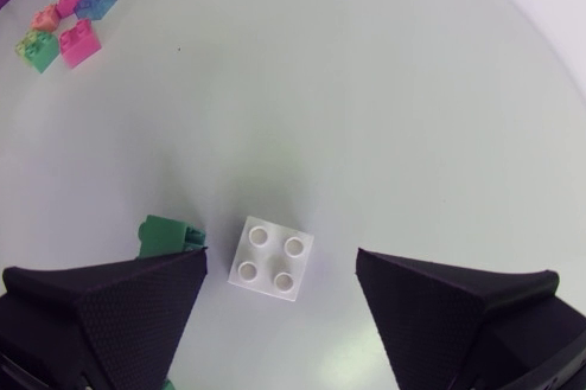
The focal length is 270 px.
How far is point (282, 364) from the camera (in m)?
0.119
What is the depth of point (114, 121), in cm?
14.4
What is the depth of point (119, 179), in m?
0.135
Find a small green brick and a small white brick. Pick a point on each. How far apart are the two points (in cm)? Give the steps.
Small green brick: pixel (167, 237), depth ≈ 10.1 cm
Small white brick: pixel (273, 259), depth ≈ 11.5 cm
Difference across the image ≈ 4.4 cm
Depth difference = 11.5 − 10.1 = 1.4 cm
Straight-line distance = √(difference across the image² + depth difference²) = √(4.4² + 1.4²) = 4.6 cm
